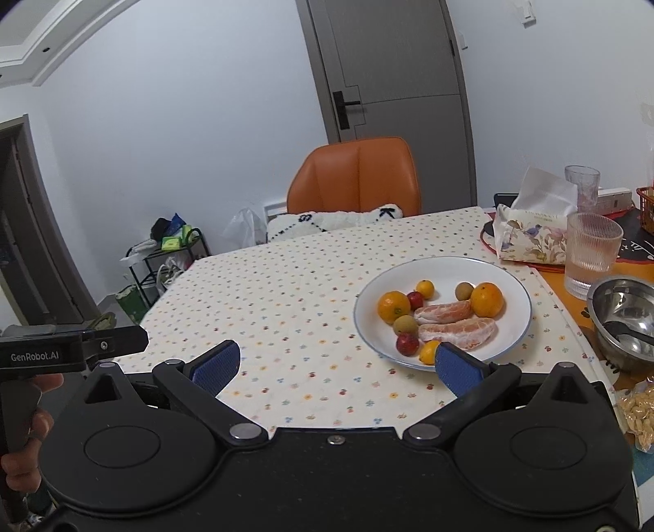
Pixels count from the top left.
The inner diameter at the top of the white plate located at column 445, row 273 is 192 millimeters.
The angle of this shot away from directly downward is 63°.
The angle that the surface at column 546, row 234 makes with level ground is 47°.
